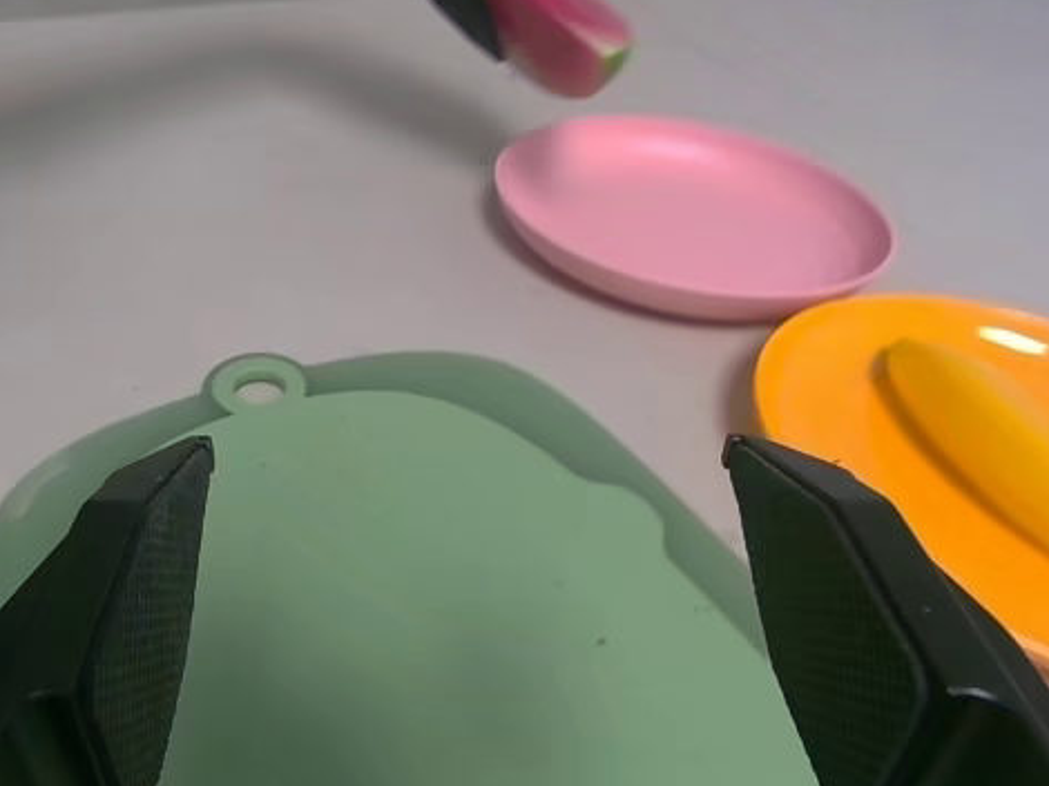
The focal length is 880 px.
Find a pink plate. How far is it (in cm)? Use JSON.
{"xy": [688, 219], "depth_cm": 43.5}
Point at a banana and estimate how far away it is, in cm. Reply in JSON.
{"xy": [1045, 481], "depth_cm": 27.7}
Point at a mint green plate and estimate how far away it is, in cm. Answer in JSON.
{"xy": [460, 637], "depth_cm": 24.1}
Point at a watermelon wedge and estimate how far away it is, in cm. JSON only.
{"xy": [565, 36], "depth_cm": 38.4}
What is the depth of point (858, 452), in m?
0.31
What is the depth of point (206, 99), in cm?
51.2
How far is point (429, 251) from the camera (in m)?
0.40
